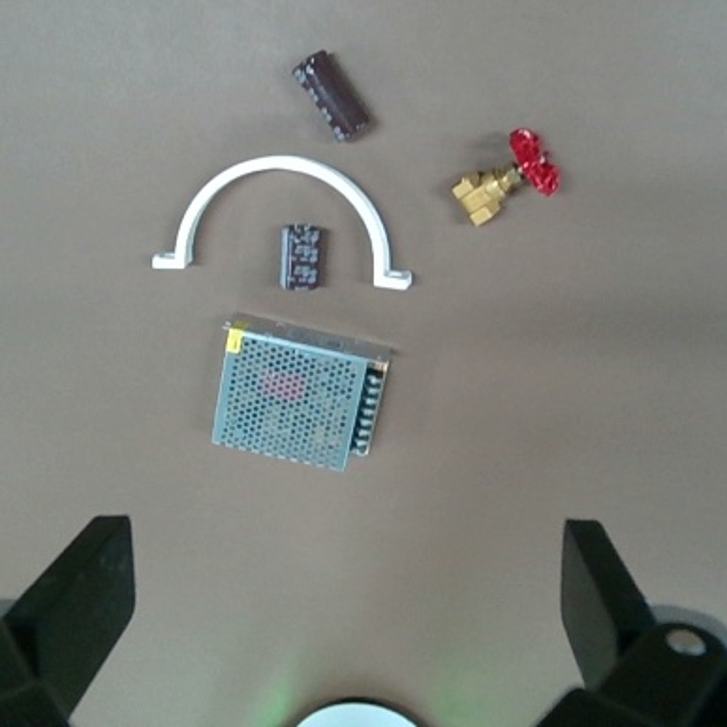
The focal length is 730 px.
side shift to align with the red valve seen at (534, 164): 11cm to the right
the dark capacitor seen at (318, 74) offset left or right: 4cm to the left
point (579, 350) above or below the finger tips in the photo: above
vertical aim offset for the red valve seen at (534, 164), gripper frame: 11cm up
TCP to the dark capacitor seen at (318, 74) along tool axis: 37cm
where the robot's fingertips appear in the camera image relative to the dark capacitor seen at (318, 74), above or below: below
